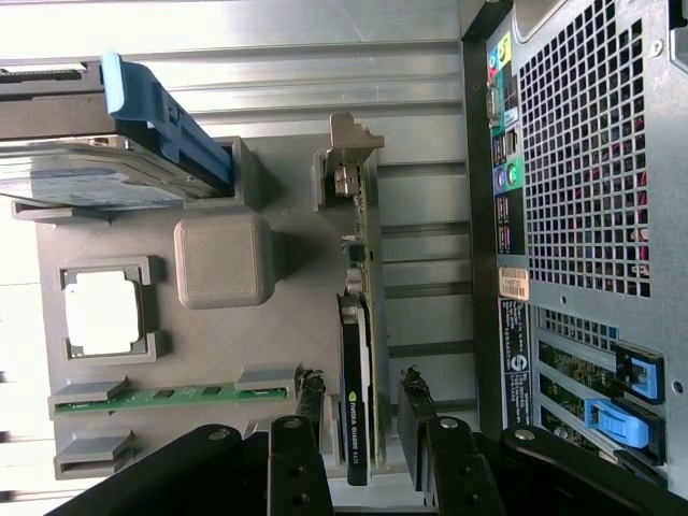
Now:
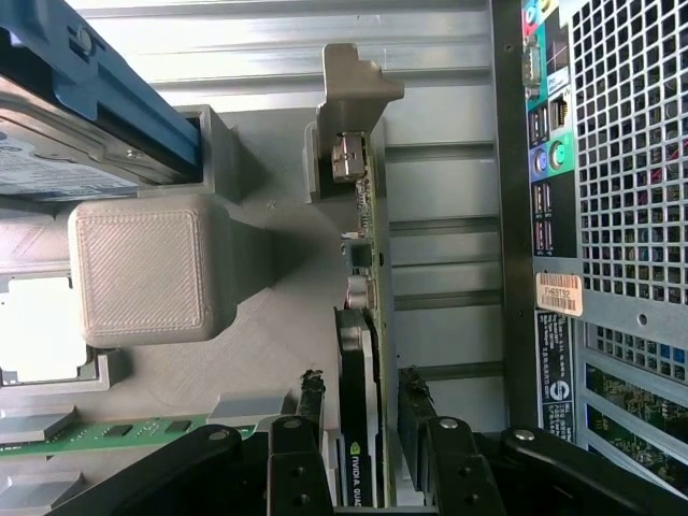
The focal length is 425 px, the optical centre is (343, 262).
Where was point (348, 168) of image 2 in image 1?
[347, 189]
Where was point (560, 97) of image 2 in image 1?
[513, 129]
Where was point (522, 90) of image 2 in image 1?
[487, 121]
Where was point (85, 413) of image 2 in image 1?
[134, 381]
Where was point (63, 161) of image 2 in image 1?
[141, 185]
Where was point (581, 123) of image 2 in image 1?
[526, 151]
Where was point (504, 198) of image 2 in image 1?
[473, 207]
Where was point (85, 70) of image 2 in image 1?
[175, 131]
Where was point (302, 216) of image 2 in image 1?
[310, 222]
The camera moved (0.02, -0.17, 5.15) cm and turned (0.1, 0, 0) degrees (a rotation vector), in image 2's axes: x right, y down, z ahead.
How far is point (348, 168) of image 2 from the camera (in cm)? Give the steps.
In image 1: (347, 189)
Lens distortion: small
With the camera's turn undone = (347, 189) rotated by (-0.1, 0, 0) degrees = (347, 190)
Parallax in y = 190 - 168 = 22 px
Pixels from centre = 190 - 262 = -72 px
Depth = (focal length × move down - pixels from centre × move ahead) / parallax = (425 × (-0.17) - (-72) × 5.15) / 22 = (-72.25 - (-370.8)) / 22 = 298.55 / 22 = 13.6 cm
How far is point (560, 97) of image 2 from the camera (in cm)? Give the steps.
In image 1: (513, 129)
Lens distortion: small
With the camera's turn undone = (513, 129) rotated by (-0.1, 0, 0) degrees = (513, 130)
Parallax in x = 513 - 560 = -47 px
Pixels from centre = 513 - 343 = 170 px
Depth = (focal length × move right - pixels from centre × move ahead) / parallax = (425 × 0.02 - 170 × 5.15) / (-47) = (8.5 - 875.5) / (-47) = -867 / (-47) = 18.4 cm
